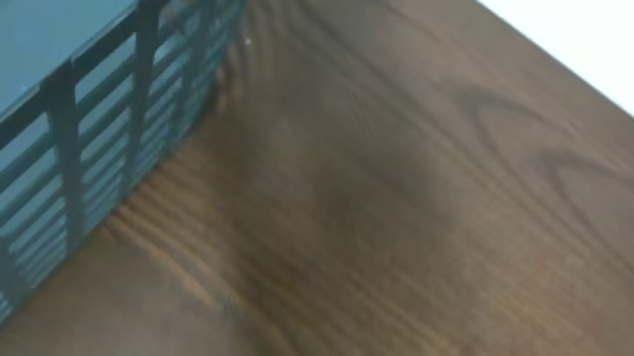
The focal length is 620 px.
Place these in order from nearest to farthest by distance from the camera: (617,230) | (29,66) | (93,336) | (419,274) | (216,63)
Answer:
(29,66) < (216,63) < (93,336) < (419,274) < (617,230)

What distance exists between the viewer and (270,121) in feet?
1.45

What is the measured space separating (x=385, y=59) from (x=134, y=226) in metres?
0.23

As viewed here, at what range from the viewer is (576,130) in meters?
0.52

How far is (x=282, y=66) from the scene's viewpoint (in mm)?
463

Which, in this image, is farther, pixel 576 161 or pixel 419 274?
pixel 576 161

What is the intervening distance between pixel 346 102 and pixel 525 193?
6.22 inches

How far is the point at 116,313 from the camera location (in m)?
0.36

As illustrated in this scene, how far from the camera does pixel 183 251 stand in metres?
0.39

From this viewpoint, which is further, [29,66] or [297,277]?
[297,277]

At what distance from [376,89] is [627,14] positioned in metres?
0.21

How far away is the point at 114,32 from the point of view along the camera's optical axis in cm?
17.2

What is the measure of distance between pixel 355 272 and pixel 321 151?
91mm

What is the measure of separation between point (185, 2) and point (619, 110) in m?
0.46

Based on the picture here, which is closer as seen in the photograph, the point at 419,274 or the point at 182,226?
the point at 182,226

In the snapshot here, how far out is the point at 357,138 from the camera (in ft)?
1.49

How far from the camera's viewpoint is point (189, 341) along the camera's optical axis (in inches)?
14.27

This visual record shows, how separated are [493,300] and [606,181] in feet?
0.54

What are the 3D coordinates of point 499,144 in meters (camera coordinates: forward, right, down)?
(0.489, 0.147, -0.027)

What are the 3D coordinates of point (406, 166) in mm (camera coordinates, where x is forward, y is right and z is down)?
(456, 67, -8)

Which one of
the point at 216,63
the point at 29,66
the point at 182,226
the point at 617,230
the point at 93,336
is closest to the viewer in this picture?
the point at 29,66

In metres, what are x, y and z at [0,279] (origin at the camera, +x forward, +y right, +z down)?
(0.236, -0.120, 0.039)

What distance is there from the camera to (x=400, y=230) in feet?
1.42
